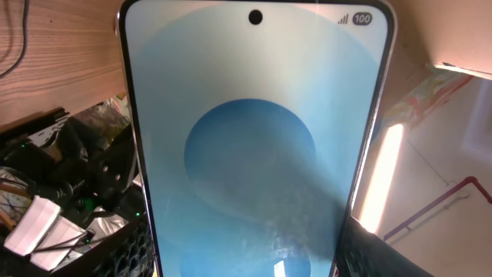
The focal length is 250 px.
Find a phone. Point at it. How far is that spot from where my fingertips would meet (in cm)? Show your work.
Where the fingertips would meet: at (244, 227), depth ~ 9.5 cm
Phone: at (255, 74), depth ~ 6.8 cm
Ahead = object depth - fingertip depth = 6.8 - 9.5 = -2.7 cm
Right of the fingertips ~ 0.3 cm
Down from the fingertips ~ -5.1 cm
Straight-line distance = sqrt(ahead**2 + right**2 + down**2) = sqrt((-2.7)**2 + 0.3**2 + (-5.1)**2) = 5.8 cm
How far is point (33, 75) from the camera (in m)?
0.396
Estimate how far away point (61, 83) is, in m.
0.487
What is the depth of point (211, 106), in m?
0.072
